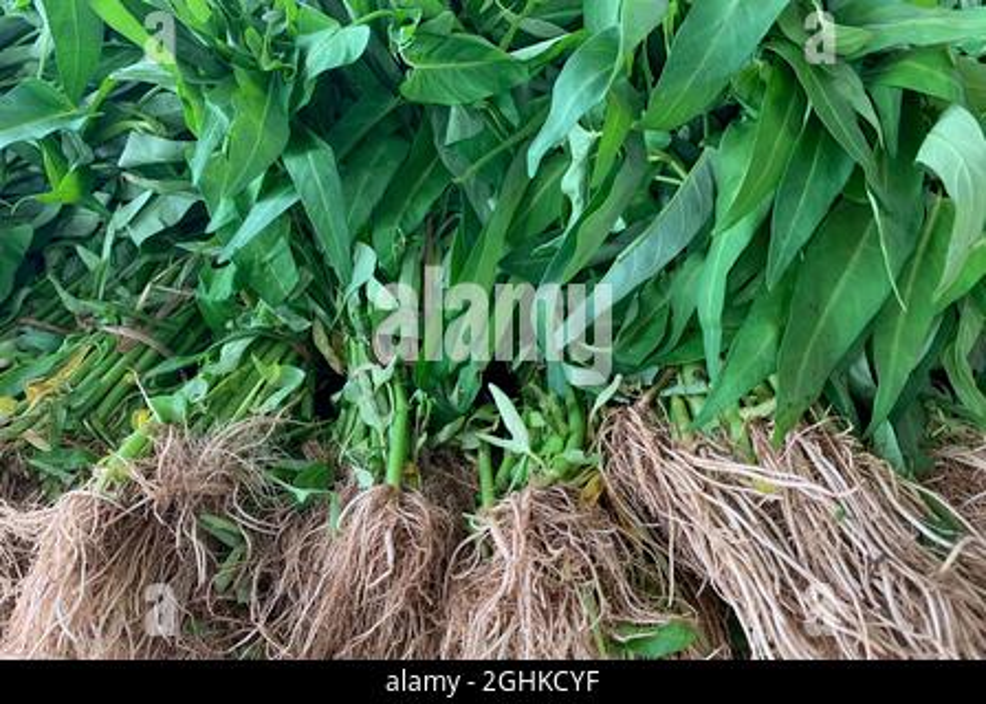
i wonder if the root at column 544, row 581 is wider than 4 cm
yes

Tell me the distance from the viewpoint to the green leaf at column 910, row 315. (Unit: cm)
69.3 cm

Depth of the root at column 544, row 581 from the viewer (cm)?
70.3 cm

